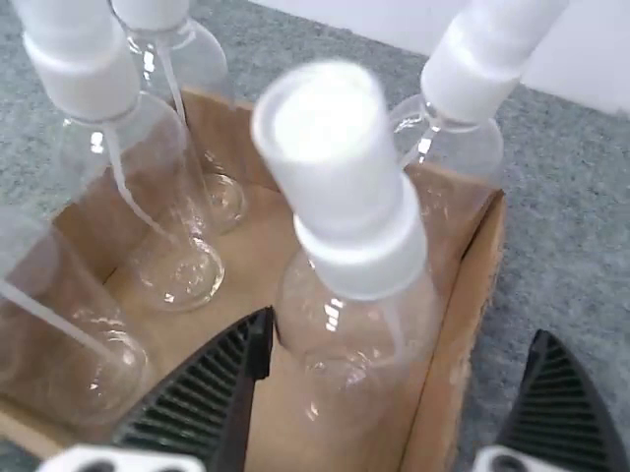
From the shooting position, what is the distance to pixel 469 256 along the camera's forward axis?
0.208 m

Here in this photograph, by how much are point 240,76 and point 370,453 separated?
0.241 meters

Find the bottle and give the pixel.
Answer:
(340, 294)

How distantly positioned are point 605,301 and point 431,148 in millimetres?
141

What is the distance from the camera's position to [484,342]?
0.202m

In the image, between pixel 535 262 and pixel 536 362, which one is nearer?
pixel 536 362

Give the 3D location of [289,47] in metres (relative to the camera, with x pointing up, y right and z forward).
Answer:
(0.136, -0.025, 0.320)

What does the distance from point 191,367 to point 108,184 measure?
0.078 m

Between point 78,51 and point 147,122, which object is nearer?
point 78,51

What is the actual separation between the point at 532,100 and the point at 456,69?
21.7 cm

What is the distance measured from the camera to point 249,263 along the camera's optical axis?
0.715ft

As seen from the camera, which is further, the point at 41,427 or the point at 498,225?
the point at 498,225

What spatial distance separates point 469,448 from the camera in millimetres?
178

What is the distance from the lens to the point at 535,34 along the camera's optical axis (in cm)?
10.2

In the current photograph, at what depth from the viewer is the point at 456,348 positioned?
159 mm

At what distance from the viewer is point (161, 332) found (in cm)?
19.6

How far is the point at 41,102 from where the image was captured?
0.906ft

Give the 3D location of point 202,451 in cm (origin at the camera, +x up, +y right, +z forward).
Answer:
(-3.8, -2.2, 7.9)
